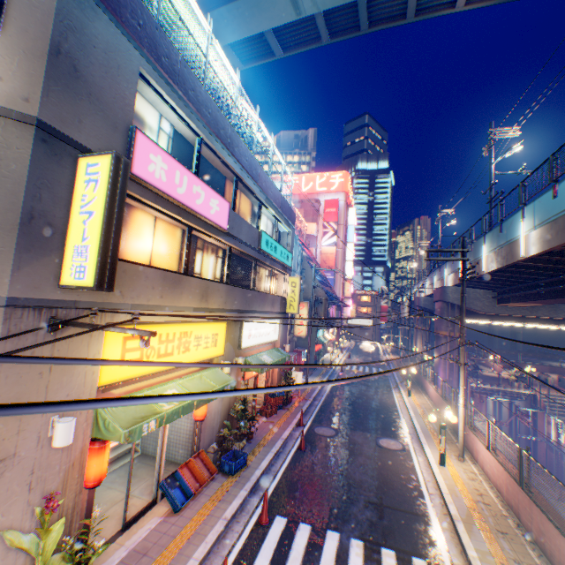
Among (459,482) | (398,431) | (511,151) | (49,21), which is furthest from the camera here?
(511,151)

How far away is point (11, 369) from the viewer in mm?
4504

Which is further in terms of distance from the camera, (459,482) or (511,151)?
(511,151)

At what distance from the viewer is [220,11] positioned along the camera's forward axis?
16.6 metres

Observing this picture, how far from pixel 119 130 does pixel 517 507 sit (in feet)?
50.1

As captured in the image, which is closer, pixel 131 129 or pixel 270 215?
pixel 131 129

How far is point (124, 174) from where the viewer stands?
17.4 feet

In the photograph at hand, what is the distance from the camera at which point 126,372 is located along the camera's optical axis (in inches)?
269

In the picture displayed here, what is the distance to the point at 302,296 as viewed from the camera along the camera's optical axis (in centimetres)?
3100

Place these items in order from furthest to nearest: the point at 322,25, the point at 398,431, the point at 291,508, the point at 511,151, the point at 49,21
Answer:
the point at 511,151 > the point at 322,25 > the point at 398,431 > the point at 291,508 > the point at 49,21

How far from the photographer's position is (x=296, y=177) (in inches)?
2213

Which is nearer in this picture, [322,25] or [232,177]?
[232,177]

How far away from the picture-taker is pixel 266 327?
15.9 metres

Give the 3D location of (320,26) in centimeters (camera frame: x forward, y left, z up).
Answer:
(1842, -250, 1667)

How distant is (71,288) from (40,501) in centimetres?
381

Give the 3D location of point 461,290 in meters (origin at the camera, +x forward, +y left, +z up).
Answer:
(13.05, -8.26, -0.39)

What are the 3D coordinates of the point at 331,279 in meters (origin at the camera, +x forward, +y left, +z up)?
(51.03, -8.85, 0.56)

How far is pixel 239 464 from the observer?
1037 cm

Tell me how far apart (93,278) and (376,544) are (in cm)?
970

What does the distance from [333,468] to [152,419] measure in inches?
322

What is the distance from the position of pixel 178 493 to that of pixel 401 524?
6.76 metres

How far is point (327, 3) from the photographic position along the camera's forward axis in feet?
51.5

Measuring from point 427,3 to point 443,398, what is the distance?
24.1m
